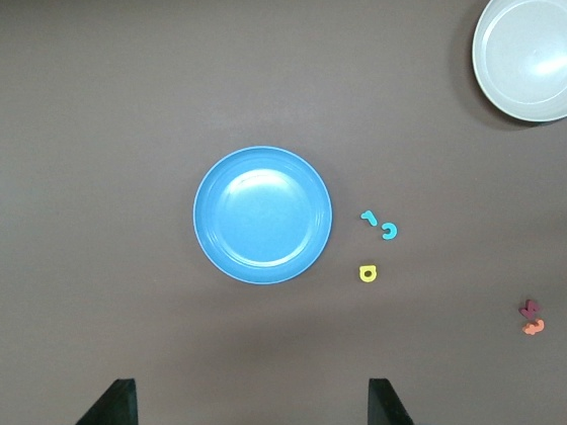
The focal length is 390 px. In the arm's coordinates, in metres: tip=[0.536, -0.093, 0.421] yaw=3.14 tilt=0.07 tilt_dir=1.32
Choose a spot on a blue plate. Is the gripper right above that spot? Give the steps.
Blue plate: at (262, 204)
Spot straight below the gripper: (276, 237)
Offset right in the picture ≈ -0.020 m
Offset up in the picture ≈ 0.048 m
Picture right, in the arm's axes = (cos(yaw), sin(yaw)) = (cos(3.14), sin(3.14)) = (-1.000, 0.002)
Picture up, in the arm's axes = (-sin(yaw), cos(yaw)) = (-0.002, -1.000)
Move = offset right · picture right + offset up · picture up = -0.020 · (-1.000, 0.002) + 0.048 · (-0.002, -1.000) = (0.020, -0.048) m
Target = tip + move = (0.536, -0.093) + (0.020, -0.048) = (0.556, -0.141) m
Length of the move = √(0.020² + (-0.048)²) = 0.052 m
Lined up (within 0.02 m)? 0.052 ≥ 0.02, so no
